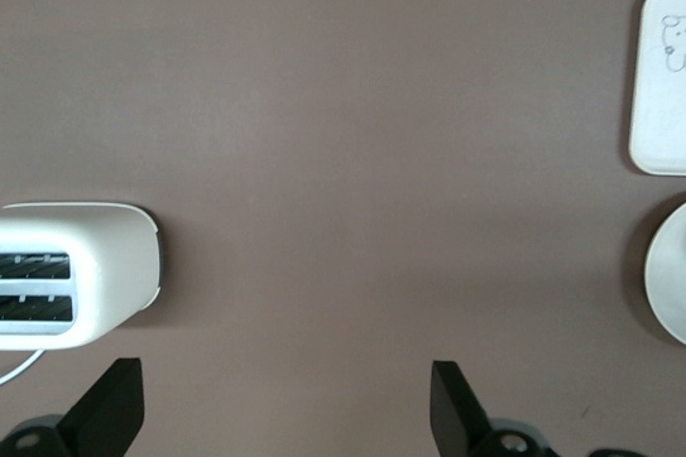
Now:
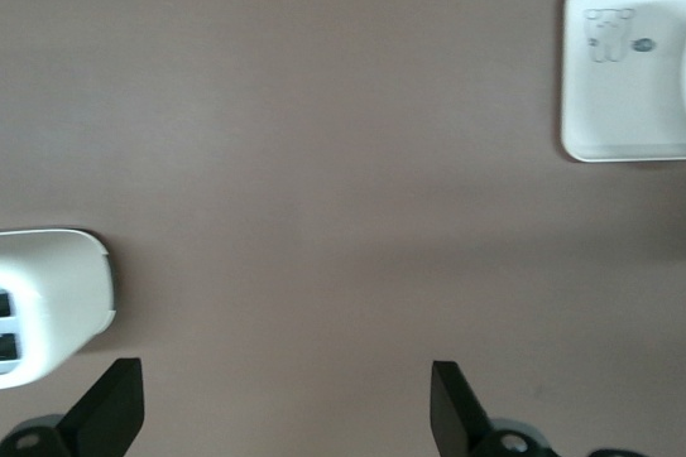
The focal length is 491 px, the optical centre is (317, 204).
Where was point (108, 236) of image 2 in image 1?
[161, 215]
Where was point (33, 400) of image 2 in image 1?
[76, 369]
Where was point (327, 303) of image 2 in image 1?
[371, 299]
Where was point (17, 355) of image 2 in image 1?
[71, 317]
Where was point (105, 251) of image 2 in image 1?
[157, 229]
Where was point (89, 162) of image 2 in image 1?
[149, 140]
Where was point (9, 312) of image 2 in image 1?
[68, 274]
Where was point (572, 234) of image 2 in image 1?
[634, 249]
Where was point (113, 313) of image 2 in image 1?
[158, 290]
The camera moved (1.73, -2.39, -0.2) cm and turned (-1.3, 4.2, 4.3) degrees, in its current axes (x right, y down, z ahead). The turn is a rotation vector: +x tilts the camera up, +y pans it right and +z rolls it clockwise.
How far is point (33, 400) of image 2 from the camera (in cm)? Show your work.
In image 1: (76, 369)
Lens distortion: small
Without the rotation = (76, 369) rotated by (1.3, -4.2, -4.3) degrees = (45, 382)
Shift in y = 382 - 400 = -18 px
Pixels from centre = 382 - 204 = 178 px
Depth = (focal length · move down - pixels from centre · move ahead) / shift = (491 · (-2.39) - 178 · (-0.2)) / (-18) = (-1173.49 - (-35.6)) / (-18) = -1137.89 / (-18) = 63.2 cm
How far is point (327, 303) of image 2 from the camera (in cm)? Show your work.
In image 1: (371, 299)
Lens distortion: small
Without the rotation = (371, 299) rotated by (1.3, -4.2, -4.3) degrees = (341, 284)
Shift in y = 284 - 303 = -19 px
Pixels from centre = 284 - 204 = 80 px
Depth = (focal length · move down - pixels from centre · move ahead) / shift = (491 · (-2.39) - 80 · (-0.2)) / (-19) = (-1173.49 - (-16)) / (-19) = -1157.49 / (-19) = 60.9 cm
